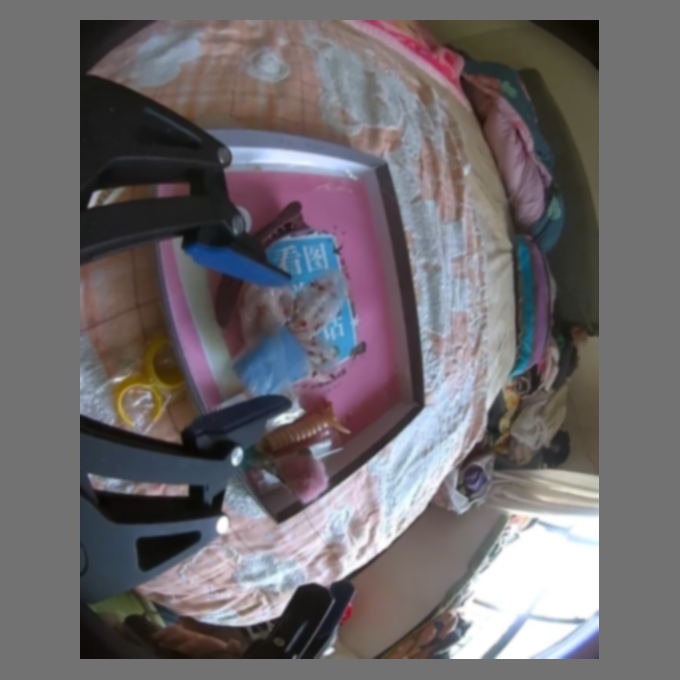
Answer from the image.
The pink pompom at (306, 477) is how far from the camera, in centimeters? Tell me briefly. Estimated at 16.3 cm.
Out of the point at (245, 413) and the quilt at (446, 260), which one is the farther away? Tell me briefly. The quilt at (446, 260).
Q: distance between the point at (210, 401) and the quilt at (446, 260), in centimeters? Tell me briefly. roughly 39.4 cm
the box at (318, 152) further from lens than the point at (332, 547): no
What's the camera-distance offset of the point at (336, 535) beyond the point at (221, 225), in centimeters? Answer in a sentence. The point at (336, 535) is farther by 20.0 cm.
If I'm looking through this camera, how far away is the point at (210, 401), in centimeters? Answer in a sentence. It's about 15.9 cm away.
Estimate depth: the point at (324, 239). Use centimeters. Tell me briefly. Roughly 21.5 cm.
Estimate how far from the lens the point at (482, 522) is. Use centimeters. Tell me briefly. Depth: 109.2 cm.
